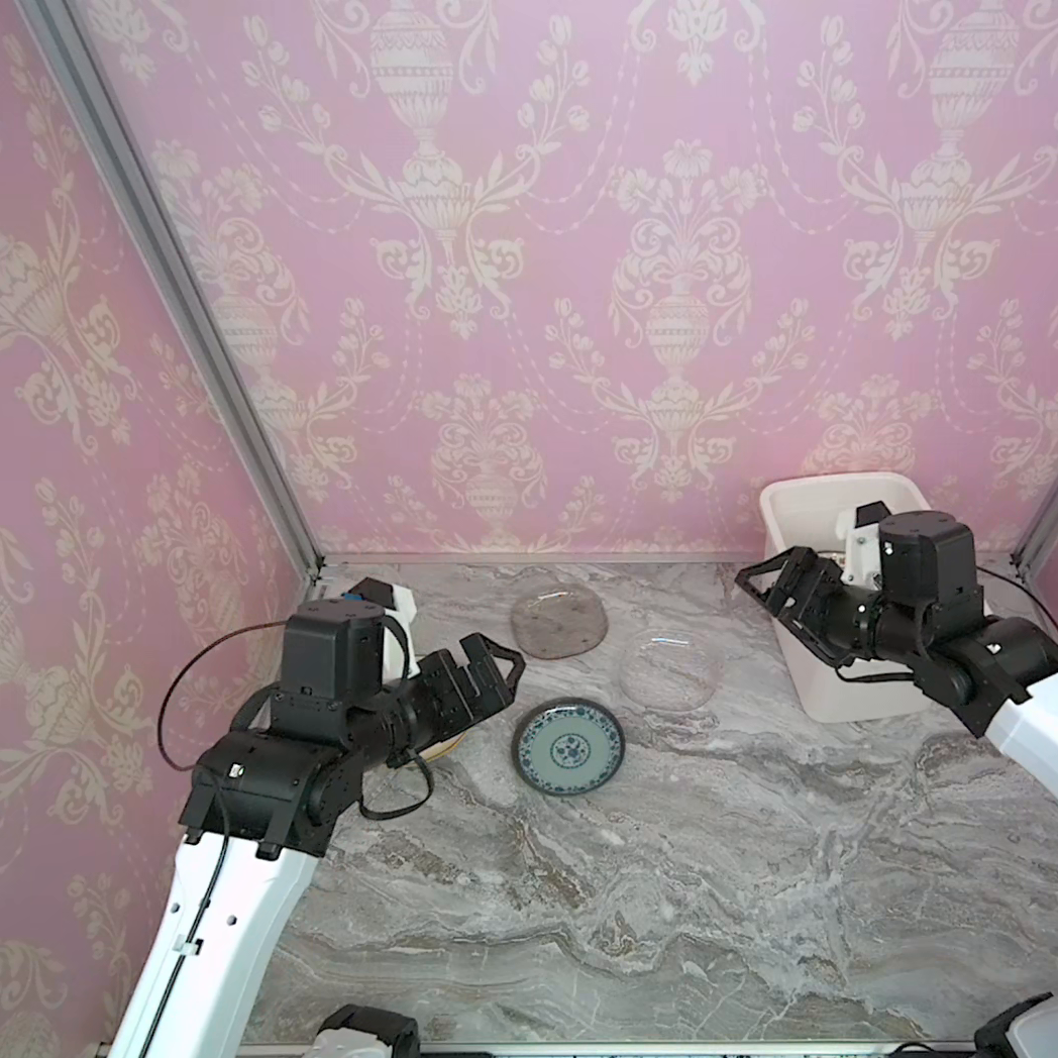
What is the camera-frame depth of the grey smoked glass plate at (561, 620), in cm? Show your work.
Actual size ≈ 15.4 cm
Edge pixels: (511, 620), (611, 620)
Apparent size = 611 - 511 = 100 px
Focal length ≈ 750 px
Depth = focal length · actual size / apparent size = 750 · 15.4 / 100 = 115.5 cm
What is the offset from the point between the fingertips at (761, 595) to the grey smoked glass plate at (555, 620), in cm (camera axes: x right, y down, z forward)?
-24.9, 2.1, 39.4
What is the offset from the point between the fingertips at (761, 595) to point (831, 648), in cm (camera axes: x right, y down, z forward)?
5.1, 5.3, -7.3
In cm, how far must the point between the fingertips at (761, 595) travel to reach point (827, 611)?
10.8
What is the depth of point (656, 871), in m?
0.906
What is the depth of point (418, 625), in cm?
115.6
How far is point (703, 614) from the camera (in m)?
1.168
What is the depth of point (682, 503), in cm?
118.1
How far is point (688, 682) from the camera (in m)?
1.080
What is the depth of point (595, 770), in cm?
98.8
